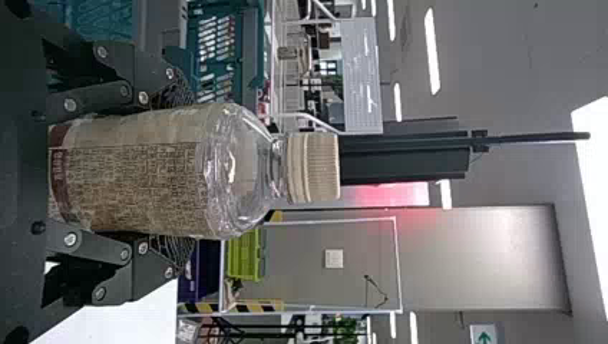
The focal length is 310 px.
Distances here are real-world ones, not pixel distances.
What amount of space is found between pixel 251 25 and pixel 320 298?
6.500 ft

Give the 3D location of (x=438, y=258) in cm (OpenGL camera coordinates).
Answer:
(89.9, -61.3, -215.5)

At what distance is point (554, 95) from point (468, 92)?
1.37 m

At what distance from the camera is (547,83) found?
7.232 ft

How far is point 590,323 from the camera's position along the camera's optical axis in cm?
187.4

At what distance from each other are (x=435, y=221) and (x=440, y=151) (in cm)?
80.4

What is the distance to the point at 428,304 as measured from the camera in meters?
2.11

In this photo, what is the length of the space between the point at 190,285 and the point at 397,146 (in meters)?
1.37

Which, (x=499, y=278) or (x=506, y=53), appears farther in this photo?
(x=506, y=53)

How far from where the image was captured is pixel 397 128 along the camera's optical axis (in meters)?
1.67

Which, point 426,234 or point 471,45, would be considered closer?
point 426,234

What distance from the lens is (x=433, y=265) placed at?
2.15 metres

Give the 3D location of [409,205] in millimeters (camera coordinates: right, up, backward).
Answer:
(749, -261, -2315)

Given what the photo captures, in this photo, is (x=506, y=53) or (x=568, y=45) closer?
(x=568, y=45)

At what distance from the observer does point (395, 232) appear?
7.021ft

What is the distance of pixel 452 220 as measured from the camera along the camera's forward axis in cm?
219.4

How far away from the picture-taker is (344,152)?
1582 millimetres
